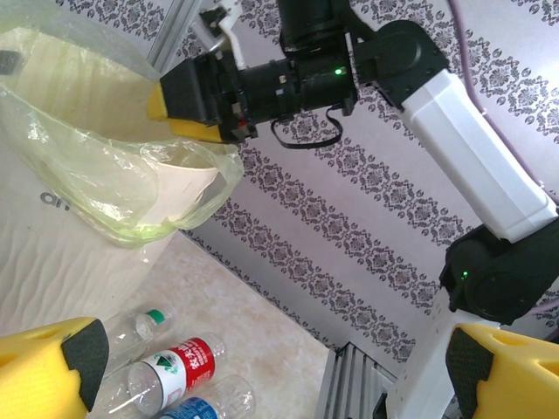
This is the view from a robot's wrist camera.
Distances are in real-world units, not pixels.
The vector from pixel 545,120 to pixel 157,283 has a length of seven hundred twenty-nine millimetres.
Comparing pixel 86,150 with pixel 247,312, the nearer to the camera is pixel 86,150.
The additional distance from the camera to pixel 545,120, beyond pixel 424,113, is two hundred sixty-three millimetres.
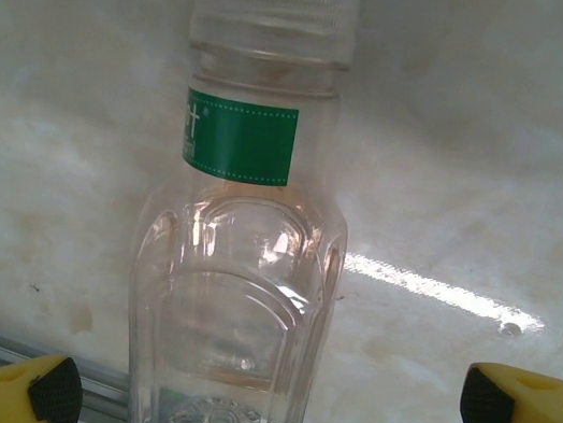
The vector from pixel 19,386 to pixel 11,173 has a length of one hundred fifteen millimetres.
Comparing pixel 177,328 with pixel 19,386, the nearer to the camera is pixel 19,386.
